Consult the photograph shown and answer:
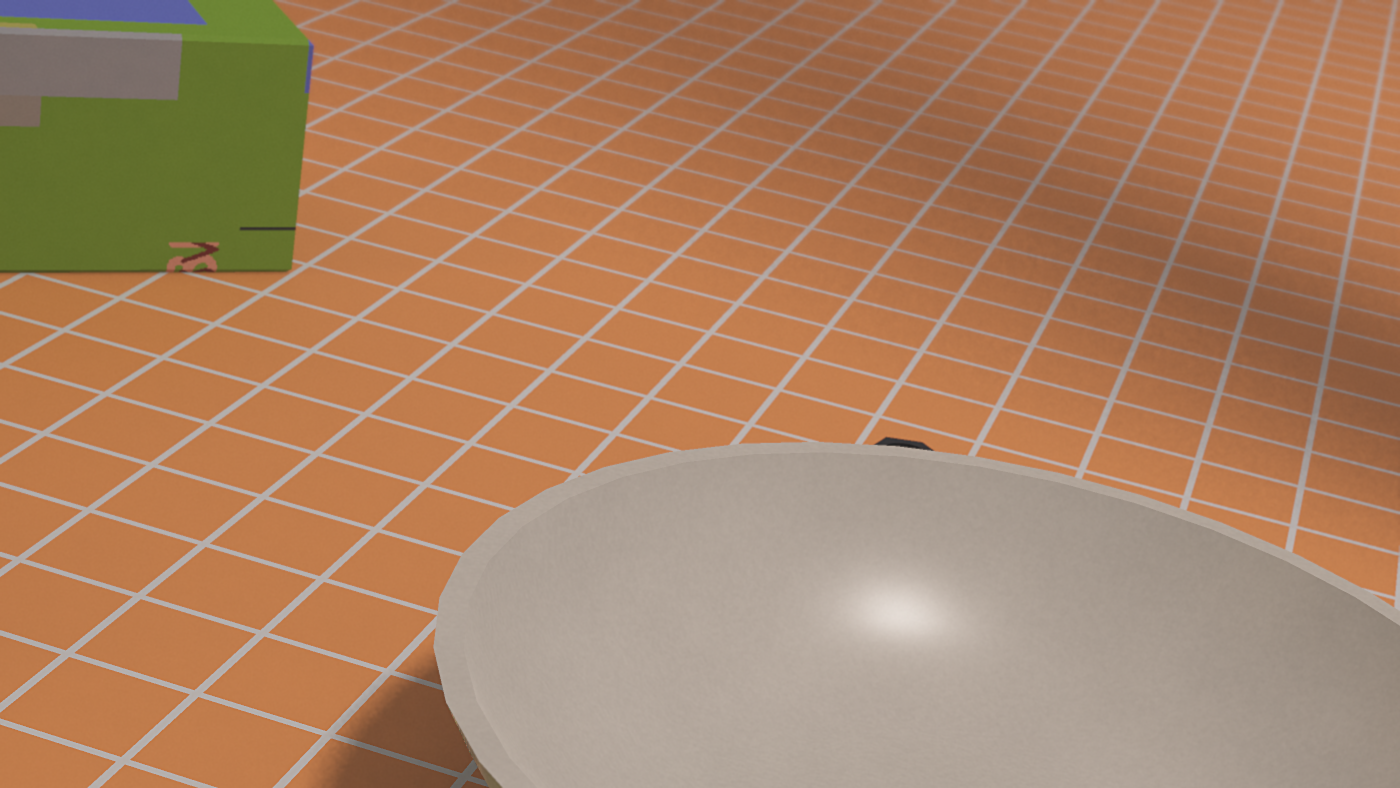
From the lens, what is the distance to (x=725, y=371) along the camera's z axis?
1.285ft

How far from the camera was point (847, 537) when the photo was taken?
29.9 cm

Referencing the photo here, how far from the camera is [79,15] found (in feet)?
1.239

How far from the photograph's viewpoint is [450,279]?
0.410 meters

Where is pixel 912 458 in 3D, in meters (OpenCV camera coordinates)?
(0.026, 0.008, 0.303)

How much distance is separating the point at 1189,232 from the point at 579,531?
0.845ft

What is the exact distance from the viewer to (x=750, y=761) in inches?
10.79

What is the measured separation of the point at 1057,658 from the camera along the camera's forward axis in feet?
0.970

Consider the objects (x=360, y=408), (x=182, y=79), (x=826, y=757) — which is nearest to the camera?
(x=826, y=757)

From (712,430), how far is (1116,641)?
9.1 cm

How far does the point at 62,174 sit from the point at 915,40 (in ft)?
0.953

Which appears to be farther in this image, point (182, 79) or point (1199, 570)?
point (182, 79)

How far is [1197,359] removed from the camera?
17.01 inches

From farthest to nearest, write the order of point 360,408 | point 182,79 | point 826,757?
1. point 182,79
2. point 360,408
3. point 826,757

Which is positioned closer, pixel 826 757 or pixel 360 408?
pixel 826 757

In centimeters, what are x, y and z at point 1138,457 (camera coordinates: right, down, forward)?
(7.0, 1.0, 38.6)

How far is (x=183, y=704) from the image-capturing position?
27.4 cm

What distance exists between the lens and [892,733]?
285mm

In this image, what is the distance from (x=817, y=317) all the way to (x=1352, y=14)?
0.375 m

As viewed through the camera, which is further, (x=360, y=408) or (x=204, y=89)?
(x=204, y=89)

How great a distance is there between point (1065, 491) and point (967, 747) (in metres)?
0.037

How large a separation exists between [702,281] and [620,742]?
0.173 meters

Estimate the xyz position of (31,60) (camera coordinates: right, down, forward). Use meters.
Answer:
(-0.101, -0.051, 0.369)
